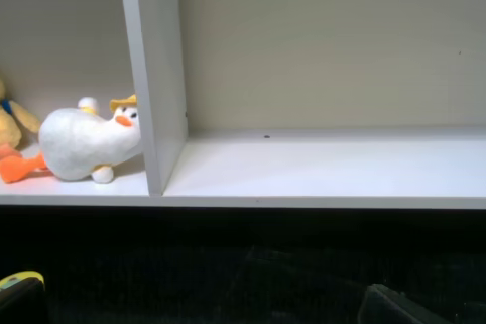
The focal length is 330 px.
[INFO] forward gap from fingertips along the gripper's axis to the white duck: 23.7 centimetres.
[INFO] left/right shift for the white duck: 12.2 centimetres to the left.
